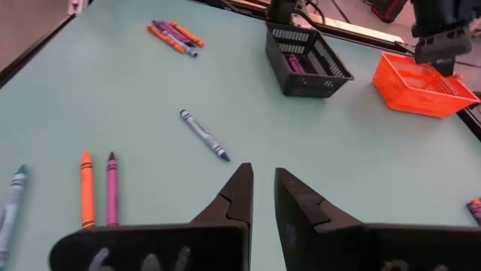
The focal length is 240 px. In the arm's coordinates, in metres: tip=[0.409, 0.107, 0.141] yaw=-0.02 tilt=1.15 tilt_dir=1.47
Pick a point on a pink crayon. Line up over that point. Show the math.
Pink crayon: at (113, 204)
Where the gripper would land: (224, 269)
Gap right in the picture ~ -0.102 m
Gap up in the picture ~ 0.041 m
Picture right, in the arm's axes = (cos(yaw), sin(yaw)) = (cos(-0.02), sin(-0.02)) = (1.000, -0.020)
Picture up, in the arm's axes = (-sin(yaw), cos(yaw)) = (0.020, 1.000)
Move = gap right * picture right + gap up * picture up = -0.102 * (1.000, -0.020) + 0.041 * (0.020, 1.000) = (-0.101, 0.043) m
Target = tip + move = (0.409, 0.107) + (-0.101, 0.043) = (0.308, 0.150) m
Length of the move = sqrt((-0.101)**2 + 0.043**2) = 0.110 m
Lined up before moving (within 0.02 m)? 0.110 >= 0.02, so no
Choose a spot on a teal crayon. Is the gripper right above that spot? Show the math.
Teal crayon: at (10, 209)
Where the gripper would land: (224, 269)
Gap right in the picture ~ -0.171 m
Gap up in the picture ~ 0.026 m
Picture right, in the arm's axes = (cos(yaw), sin(yaw)) = (cos(-0.02), sin(-0.02)) = (1.000, -0.020)
Picture up, in the arm's axes = (-sin(yaw), cos(yaw)) = (0.020, 1.000)
Move = gap right * picture right + gap up * picture up = -0.171 * (1.000, -0.020) + 0.026 * (0.020, 1.000) = (-0.170, 0.029) m
Target = tip + move = (0.409, 0.107) + (-0.170, 0.029) = (0.239, 0.136) m
Length of the move = sqrt((-0.170)**2 + 0.029**2) = 0.172 m
Lined up (within 0.02 m)? 0.172 >= 0.02, so no
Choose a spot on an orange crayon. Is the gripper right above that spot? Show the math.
Orange crayon: at (86, 165)
Where the gripper would land: (224, 269)
Gap right in the picture ~ -0.139 m
Gap up in the picture ~ 0.074 m
Picture right, in the arm's axes = (cos(yaw), sin(yaw)) = (cos(-0.02), sin(-0.02)) = (1.000, -0.020)
Picture up, in the arm's axes = (-sin(yaw), cos(yaw)) = (0.020, 1.000)
Move = gap right * picture right + gap up * picture up = -0.139 * (1.000, -0.020) + 0.074 * (0.020, 1.000) = (-0.138, 0.077) m
Target = tip + move = (0.409, 0.107) + (-0.138, 0.077) = (0.271, 0.184) m
Length of the move = sqrt((-0.138)**2 + 0.077**2) = 0.158 m
Lined up (within 0.02 m)? 0.158 >= 0.02, so no
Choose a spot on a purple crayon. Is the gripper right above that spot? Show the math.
Purple crayon: at (161, 25)
Where the gripper would land: (224, 269)
Gap right in the picture ~ -0.140 m
Gap up in the picture ~ 0.368 m
Picture right, in the arm's axes = (cos(yaw), sin(yaw)) = (cos(-0.02), sin(-0.02)) = (1.000, -0.020)
Picture up, in the arm's axes = (-sin(yaw), cos(yaw)) = (0.020, 1.000)
Move = gap right * picture right + gap up * picture up = -0.140 * (1.000, -0.020) + 0.368 * (0.020, 1.000) = (-0.133, 0.371) m
Target = tip + move = (0.409, 0.107) + (-0.133, 0.371) = (0.276, 0.478) m
Length of the move = sqrt((-0.133)**2 + 0.371**2) = 0.394 m
Lined up (within 0.02 m)? 0.394 >= 0.02, so no
